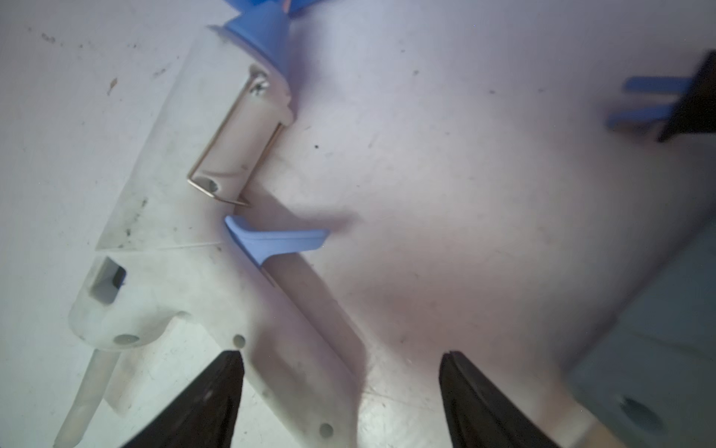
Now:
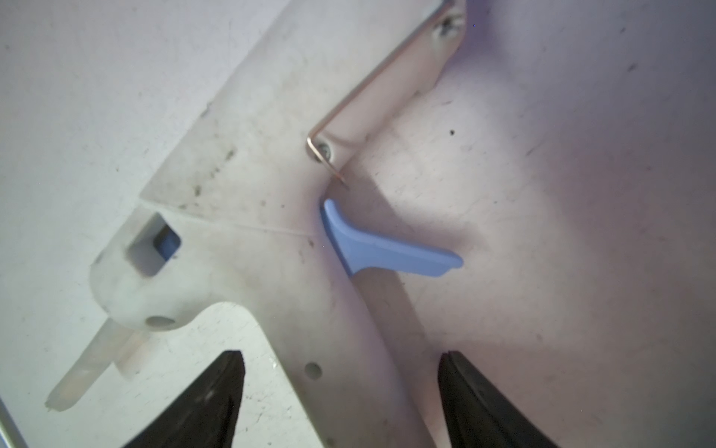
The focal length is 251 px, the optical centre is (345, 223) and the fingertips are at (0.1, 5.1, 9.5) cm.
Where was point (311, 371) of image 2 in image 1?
[238, 342]
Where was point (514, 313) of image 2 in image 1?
[394, 262]
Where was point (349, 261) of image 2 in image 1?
[254, 255]
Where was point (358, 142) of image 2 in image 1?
[236, 171]
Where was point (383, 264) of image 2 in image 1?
[278, 251]
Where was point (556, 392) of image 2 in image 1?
[440, 313]
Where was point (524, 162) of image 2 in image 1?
[369, 153]
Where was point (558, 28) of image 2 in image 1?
[364, 60]
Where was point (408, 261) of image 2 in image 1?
[292, 242]
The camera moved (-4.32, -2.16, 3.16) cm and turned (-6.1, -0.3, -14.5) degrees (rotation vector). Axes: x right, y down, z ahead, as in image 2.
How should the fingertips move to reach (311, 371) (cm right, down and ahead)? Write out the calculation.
Match in image 1: (238, 342)
Lens distortion: small
Without the rotation = (238, 342) rotated by (6.1, 0.3, 14.5) degrees = (221, 282)
Shift in x = 221 - 311 = -90 px
Pixels from centre = 221 - 345 = -124 px
Depth = (focal length · move right - pixels from centre · move ahead) / shift = (251 · (-4.32) - (-124) · 3.16) / (-90) = (-1084.32 - (-391.84)) / (-90) = -692.48 / (-90) = 7.7 cm
Right of the camera ≈ -1.0 cm
Down from the camera ≈ 4.2 cm
Offset = (right, down, depth) - fingertips = (-1.0, 4.2, 7.7) - (0.1, 5.1, 9.5) = (-1.1, -0.9, -1.8) cm
Between the fingers? maybe
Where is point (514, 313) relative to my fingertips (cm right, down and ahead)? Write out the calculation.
Match in image 1: (394, 262)
Lens distortion: small
Without the rotation = (394, 262) rotated by (6.1, 0.3, 14.5) degrees = (387, 246)
Shift in x = 387 - 514 = -127 px
Pixels from centre = 387 - 345 = 42 px
Depth = (focal length · move right - pixels from centre · move ahead) / shift = (251 · (-4.32) - 42 · 3.16) / (-127) = (-1084.32 - 132.72) / (-127) = -1217.04 / (-127) = 9.6 cm
Right of the camera ≈ 6.4 cm
Down from the camera ≈ 3.2 cm
Offset = (right, down, depth) - fingertips = (6.4, 3.2, 9.6) - (0.1, 5.1, 9.5) = (6.3, -1.9, 0.1) cm
Between the fingers? no
